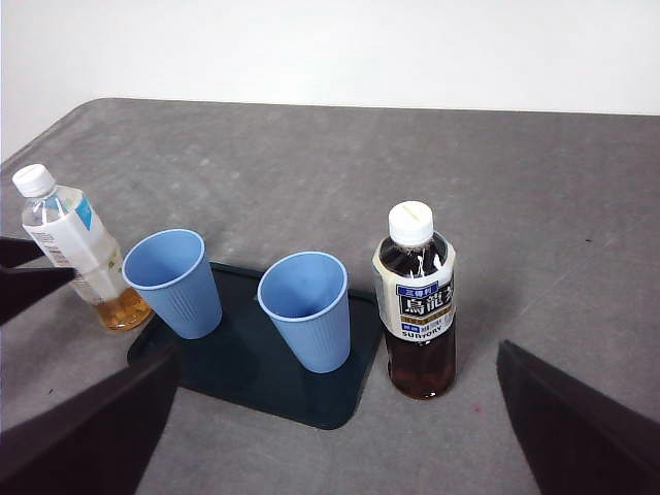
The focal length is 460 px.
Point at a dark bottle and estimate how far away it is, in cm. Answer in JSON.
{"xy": [415, 299], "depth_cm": 33.8}
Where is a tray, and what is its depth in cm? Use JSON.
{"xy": [259, 376], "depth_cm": 48.2}
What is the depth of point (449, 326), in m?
0.378
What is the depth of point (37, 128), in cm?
115.9
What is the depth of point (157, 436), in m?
0.111
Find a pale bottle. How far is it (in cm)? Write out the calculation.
Pixel: (77, 253)
Endpoints: (24, 167), (133, 328)
Span in the image = sqrt((133 - 24)**2 + (328 - 167)**2) = 194 px
Real span ~ 21.6 cm
Distance = focal length * real span / span in the image = 460 * 21.6 / 194 = 51.2 cm
